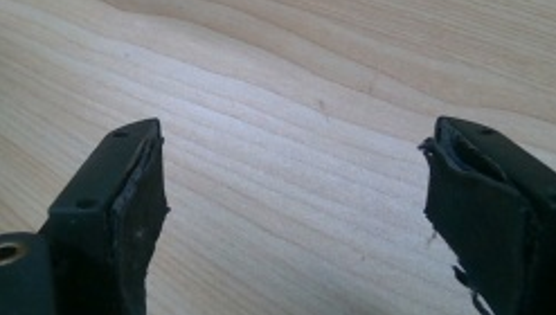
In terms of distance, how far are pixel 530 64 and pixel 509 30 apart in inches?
0.66

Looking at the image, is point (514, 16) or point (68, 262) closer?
point (68, 262)

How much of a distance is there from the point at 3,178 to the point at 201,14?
0.095m

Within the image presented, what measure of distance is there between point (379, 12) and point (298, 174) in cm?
7.7

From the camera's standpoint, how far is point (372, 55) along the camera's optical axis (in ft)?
0.577

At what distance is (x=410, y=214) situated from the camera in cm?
14.4

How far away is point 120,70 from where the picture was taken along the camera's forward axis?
0.180 metres

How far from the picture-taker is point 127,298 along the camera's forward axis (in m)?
0.073

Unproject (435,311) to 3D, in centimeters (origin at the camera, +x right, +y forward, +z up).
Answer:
(4.0, 13.0, -3.9)

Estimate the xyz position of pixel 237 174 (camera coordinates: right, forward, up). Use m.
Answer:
(-0.013, 0.154, -0.005)

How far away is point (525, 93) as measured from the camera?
0.163m

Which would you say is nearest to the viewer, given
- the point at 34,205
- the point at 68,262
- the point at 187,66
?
the point at 68,262

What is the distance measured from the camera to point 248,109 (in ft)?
0.549

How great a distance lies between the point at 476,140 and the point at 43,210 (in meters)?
0.127

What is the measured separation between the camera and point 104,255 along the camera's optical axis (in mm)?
69

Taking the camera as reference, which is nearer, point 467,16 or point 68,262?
point 68,262

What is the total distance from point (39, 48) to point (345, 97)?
0.123 m

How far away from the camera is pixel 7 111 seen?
17.4 cm

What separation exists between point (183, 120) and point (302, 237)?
5.8 cm

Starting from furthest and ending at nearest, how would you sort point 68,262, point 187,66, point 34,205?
point 187,66 → point 34,205 → point 68,262

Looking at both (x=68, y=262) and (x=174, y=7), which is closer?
(x=68, y=262)

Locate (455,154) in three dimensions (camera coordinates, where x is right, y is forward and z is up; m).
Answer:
(0.033, 0.093, 0.001)

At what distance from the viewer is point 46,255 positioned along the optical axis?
0.064 meters
